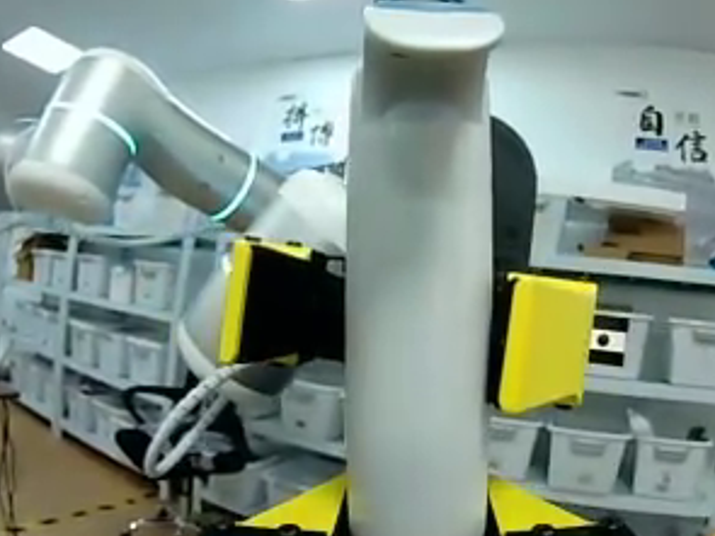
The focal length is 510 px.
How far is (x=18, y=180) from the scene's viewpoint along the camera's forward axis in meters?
0.458

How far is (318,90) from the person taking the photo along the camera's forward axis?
2.956 meters

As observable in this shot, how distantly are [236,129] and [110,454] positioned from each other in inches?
84.50

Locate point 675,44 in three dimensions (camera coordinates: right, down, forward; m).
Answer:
(1.577, -1.180, 2.070)

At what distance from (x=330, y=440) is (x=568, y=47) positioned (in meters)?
2.232

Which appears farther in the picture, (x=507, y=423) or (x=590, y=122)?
(x=590, y=122)

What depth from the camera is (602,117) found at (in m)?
2.206

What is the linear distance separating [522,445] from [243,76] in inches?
112.35

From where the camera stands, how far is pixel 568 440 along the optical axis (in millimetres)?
1552

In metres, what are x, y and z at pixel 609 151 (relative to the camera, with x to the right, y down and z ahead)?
(1.175, -0.568, 2.169)

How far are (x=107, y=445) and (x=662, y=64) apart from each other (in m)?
3.677

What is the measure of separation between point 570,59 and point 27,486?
350.1 centimetres

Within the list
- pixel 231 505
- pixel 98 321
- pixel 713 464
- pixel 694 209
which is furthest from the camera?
pixel 98 321

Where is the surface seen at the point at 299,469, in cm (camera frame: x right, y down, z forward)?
(-27.6, 88.9, 215.2)

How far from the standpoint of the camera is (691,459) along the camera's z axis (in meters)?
1.373

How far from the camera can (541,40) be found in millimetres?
2402

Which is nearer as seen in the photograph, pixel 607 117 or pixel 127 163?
pixel 127 163

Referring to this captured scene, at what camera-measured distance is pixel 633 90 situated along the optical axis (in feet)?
7.064

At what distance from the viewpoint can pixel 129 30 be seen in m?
2.877

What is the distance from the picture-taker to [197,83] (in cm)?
346.5

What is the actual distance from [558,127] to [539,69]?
1.173ft

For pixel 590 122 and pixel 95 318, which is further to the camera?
pixel 95 318

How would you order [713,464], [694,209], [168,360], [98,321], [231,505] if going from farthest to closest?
1. [98,321]
2. [168,360]
3. [231,505]
4. [694,209]
5. [713,464]
